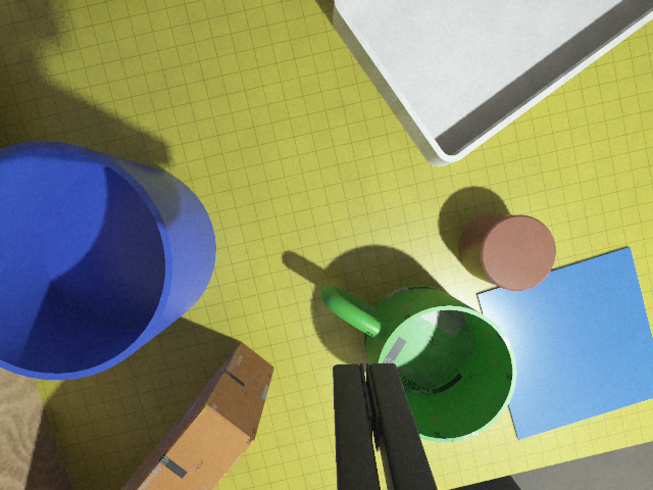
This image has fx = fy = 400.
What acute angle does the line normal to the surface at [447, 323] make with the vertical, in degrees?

0°

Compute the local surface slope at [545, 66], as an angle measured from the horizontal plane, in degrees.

0°

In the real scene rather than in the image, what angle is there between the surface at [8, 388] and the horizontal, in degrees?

90°

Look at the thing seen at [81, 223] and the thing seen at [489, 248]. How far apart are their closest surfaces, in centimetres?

16 centimeters

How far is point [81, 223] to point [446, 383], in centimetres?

26 centimeters

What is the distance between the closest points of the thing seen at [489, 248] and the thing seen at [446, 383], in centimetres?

2 centimeters

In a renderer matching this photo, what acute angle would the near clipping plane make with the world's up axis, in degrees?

85°

